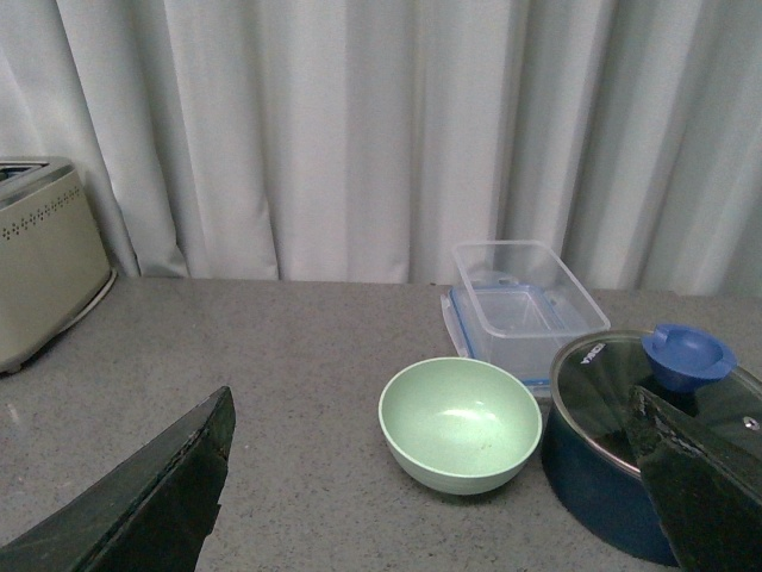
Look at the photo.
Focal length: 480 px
Operator: Quick question: if the gripper goes left, does it move away from the green bowl at (461, 422)? Write 1 for yes and 0 for no.
Robot: 1
Operator: Can you tell me whether the blue bowl at (688, 358) is more than 220 millimeters from the gripper's fingertips in a straight line? Write 1 for yes and 0 for no.
Robot: 1
Operator: So if the arm pushes the gripper 600 millimeters forward, do the fingertips end up past the green bowl at (461, 422) or not? Write 1 for yes and 0 for no.
Robot: 1
Operator: In which vertical direction within the image would the gripper move toward the green bowl at (461, 422)?
Robot: down
